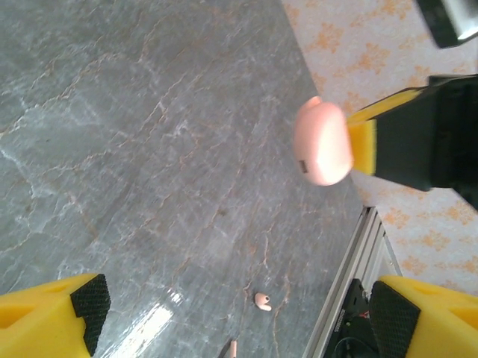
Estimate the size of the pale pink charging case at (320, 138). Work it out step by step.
Real size ~ 5.3 cm
Edges: (313, 98), (328, 184)
Apparent size = sqrt((328 - 313)**2 + (184 - 98)**2) = 87 px
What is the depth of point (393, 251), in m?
0.713
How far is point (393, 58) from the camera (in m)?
0.524
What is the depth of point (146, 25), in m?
0.293
